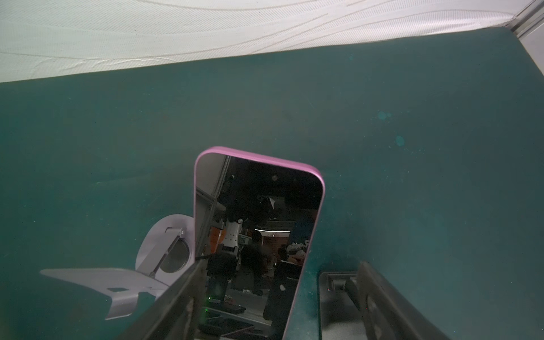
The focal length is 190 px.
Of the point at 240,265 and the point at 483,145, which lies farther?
the point at 483,145

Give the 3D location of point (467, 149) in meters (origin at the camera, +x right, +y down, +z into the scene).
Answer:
(0.274, -0.020, 0.280)

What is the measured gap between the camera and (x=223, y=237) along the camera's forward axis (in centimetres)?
11.4

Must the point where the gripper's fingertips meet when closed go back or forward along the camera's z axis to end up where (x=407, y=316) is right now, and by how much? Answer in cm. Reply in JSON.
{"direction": "back", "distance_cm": 3.6}

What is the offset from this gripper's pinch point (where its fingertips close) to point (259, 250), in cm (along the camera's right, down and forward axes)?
(-1.2, -0.1, 2.2)

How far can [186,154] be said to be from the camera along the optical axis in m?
0.258

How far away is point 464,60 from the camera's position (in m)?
0.333

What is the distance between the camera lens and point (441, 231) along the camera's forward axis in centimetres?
24.3

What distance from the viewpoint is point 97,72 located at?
0.953 ft

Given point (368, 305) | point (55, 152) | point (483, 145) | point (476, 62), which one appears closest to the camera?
point (368, 305)

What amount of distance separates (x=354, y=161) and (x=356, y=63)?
6.49 inches

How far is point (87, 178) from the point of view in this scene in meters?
0.242

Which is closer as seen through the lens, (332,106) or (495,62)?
(332,106)

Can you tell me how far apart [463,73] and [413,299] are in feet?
1.141

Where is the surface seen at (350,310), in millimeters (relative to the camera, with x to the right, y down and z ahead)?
(74, 148, 206)

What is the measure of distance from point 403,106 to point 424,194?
130mm

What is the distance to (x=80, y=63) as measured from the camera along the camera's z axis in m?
0.285

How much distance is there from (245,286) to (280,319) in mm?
38

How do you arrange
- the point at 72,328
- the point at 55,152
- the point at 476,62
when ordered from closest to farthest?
the point at 72,328, the point at 55,152, the point at 476,62

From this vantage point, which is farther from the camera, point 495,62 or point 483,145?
point 495,62

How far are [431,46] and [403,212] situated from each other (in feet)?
0.955

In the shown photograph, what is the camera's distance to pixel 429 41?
34.2 centimetres

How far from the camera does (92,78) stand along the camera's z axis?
28.7 cm

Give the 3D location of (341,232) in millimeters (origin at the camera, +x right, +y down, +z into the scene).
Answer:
(75, 80, 237)

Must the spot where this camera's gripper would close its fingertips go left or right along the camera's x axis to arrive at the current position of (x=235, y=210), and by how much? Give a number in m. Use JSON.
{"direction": "left", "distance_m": 0.025}

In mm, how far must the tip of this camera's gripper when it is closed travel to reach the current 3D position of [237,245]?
34

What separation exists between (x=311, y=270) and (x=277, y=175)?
17.1 cm
